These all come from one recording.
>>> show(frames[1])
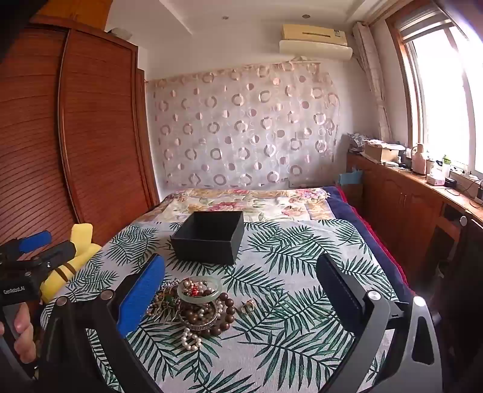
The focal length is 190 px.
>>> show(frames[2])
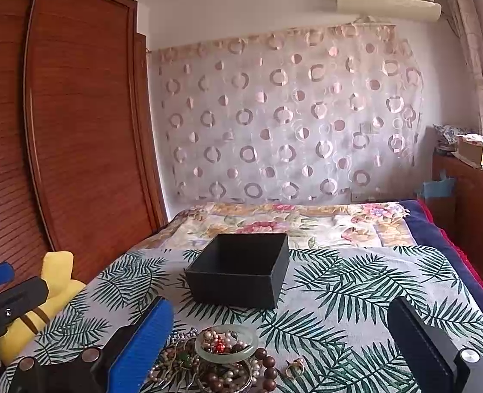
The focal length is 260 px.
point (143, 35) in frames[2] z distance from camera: 2.07 m
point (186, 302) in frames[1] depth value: 0.25 m
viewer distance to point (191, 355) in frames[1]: 0.18 m
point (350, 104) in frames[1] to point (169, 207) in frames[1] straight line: 2.26 m
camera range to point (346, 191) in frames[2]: 2.10 m
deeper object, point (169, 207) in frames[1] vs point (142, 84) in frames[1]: Point (142, 84) in frames[1]
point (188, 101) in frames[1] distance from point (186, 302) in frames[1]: 2.27 m
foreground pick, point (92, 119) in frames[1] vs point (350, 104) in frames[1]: Point (92, 119) in frames[1]
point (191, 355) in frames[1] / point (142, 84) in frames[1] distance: 2.64 m
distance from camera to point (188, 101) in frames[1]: 1.95 m
